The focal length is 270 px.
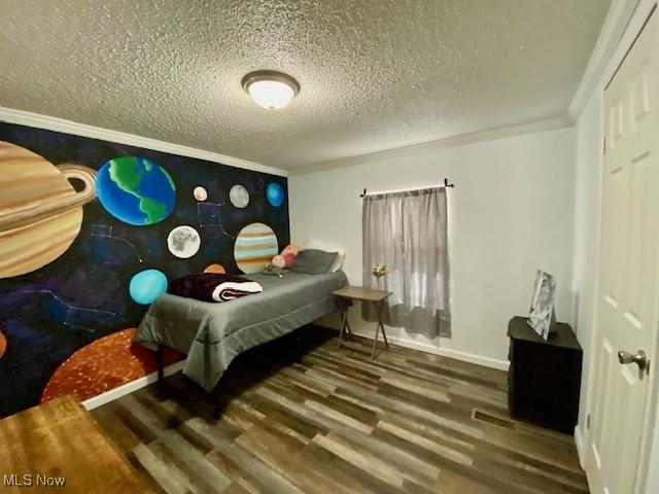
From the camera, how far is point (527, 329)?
6.64ft

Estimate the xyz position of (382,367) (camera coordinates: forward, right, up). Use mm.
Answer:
(2701, 535, -1220)

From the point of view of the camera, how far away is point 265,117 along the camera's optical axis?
209cm

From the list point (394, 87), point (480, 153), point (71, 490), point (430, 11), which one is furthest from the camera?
point (480, 153)

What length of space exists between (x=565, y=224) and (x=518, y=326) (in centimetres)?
97

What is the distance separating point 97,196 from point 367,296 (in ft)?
8.45

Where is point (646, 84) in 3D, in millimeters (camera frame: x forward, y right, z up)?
(946, 1118, 573)

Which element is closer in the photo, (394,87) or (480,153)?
(394,87)

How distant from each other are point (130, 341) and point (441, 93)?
321 centimetres

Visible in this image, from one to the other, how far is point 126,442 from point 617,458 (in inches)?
105

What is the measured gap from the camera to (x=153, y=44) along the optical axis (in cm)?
124

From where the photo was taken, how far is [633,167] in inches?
40.4

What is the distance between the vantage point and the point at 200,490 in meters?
1.47

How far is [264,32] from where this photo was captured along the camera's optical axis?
1.17 meters

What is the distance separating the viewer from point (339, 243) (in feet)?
11.7

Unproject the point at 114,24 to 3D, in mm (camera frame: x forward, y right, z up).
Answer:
(1103, -884, 918)

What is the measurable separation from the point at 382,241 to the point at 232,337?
194cm

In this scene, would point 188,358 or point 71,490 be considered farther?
point 188,358

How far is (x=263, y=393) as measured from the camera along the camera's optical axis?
7.65 ft

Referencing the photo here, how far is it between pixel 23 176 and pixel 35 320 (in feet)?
3.35

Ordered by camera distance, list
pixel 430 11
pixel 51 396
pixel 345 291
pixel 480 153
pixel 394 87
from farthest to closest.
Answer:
1. pixel 345 291
2. pixel 480 153
3. pixel 51 396
4. pixel 394 87
5. pixel 430 11

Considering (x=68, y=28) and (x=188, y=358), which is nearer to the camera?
(x=68, y=28)

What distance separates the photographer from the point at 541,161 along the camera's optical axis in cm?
231
